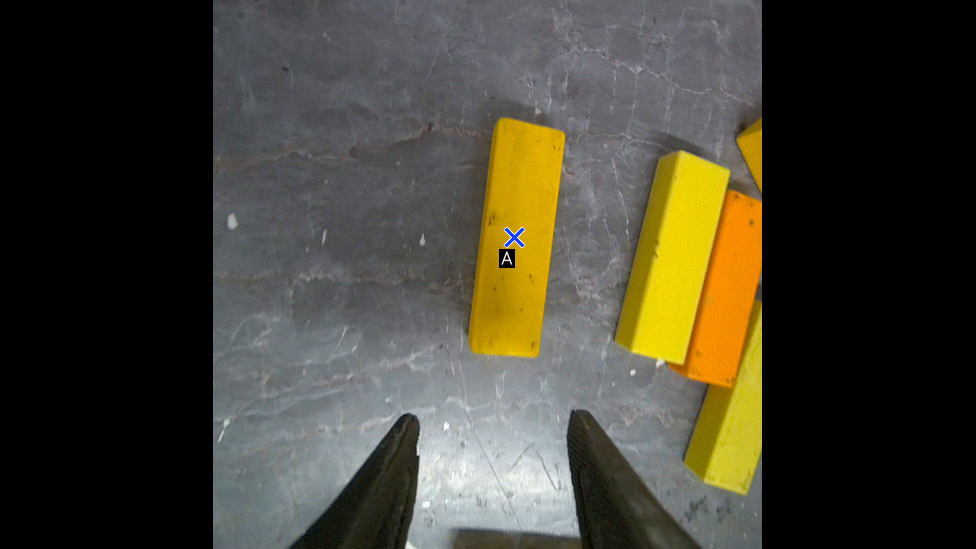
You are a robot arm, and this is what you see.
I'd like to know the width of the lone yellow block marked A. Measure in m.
0.030 m
